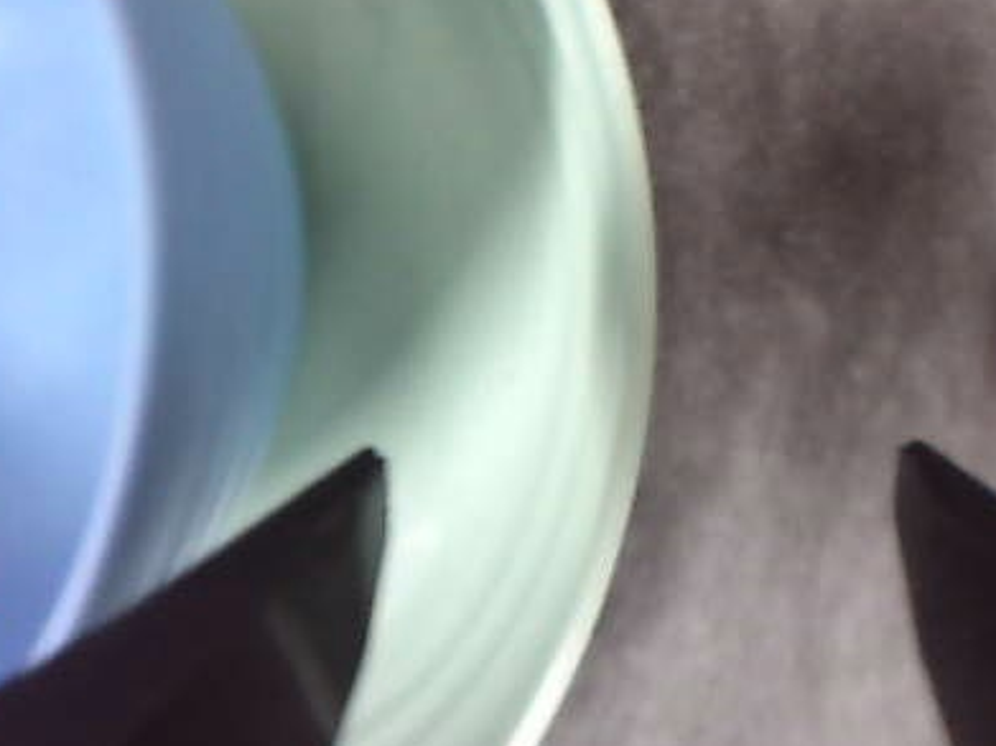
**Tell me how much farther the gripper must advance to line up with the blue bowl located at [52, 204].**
approximately 0.076 meters

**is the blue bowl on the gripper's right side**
no

